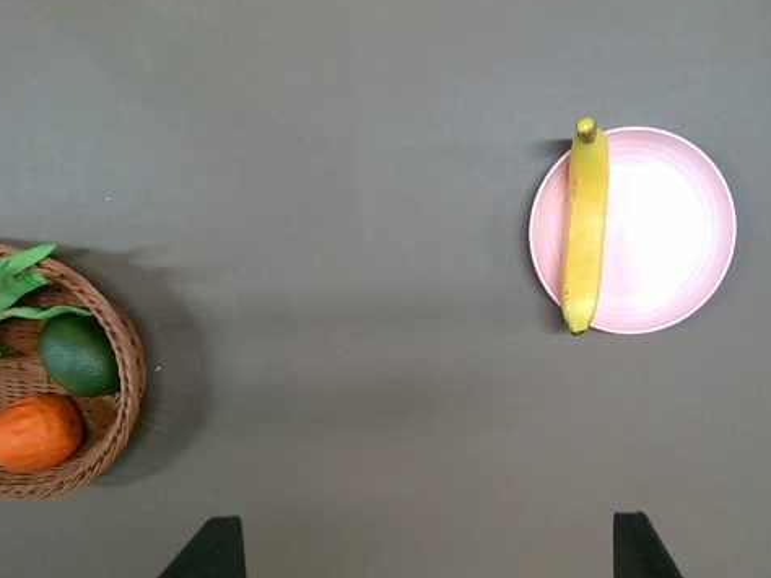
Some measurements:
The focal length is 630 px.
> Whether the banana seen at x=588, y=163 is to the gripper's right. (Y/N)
Y
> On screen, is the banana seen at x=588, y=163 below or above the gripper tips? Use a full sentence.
The banana seen at x=588, y=163 appears above the gripper tips in the photo.
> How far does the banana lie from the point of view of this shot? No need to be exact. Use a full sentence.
The banana appears at a camera distance of 22in.
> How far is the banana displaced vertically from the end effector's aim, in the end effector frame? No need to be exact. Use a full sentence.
From the hand camera's perspective, the banana is offset from the gripper centerline by 5in up.
